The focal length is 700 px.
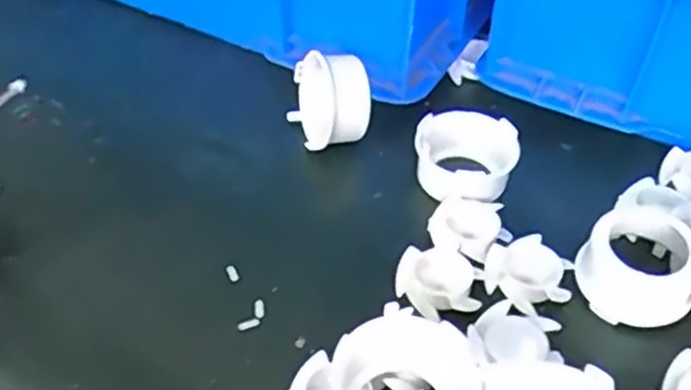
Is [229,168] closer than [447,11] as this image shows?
Yes

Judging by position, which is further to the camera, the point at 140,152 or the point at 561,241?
the point at 140,152

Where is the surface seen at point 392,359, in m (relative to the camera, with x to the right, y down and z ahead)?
(0.019, 0.067, 0.288)

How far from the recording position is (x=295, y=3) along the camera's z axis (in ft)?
1.390

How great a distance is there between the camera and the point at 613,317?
0.325 meters

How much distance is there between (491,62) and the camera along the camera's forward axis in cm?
43.2

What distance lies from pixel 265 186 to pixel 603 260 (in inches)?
7.04

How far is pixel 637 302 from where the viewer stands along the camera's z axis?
1.053 ft

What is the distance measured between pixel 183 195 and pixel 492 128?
174mm

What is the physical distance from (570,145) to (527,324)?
142 millimetres

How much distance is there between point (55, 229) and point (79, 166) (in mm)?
38

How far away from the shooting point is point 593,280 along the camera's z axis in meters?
0.332

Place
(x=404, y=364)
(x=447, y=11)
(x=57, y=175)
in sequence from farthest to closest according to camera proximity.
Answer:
(x=447, y=11), (x=57, y=175), (x=404, y=364)

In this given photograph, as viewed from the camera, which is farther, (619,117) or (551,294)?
(619,117)

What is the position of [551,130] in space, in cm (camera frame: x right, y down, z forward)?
(12.6, -3.9, 42.8)

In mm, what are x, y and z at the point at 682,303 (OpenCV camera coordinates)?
(153, 49, 320)

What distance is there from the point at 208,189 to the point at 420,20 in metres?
0.172

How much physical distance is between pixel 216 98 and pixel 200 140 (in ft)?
0.156

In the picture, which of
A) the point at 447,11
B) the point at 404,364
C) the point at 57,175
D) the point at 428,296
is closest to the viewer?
the point at 404,364

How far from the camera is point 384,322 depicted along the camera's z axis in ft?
0.917

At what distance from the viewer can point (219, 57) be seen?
0.488 metres

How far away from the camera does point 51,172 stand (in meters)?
0.383

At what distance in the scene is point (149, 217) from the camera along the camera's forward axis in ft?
1.289
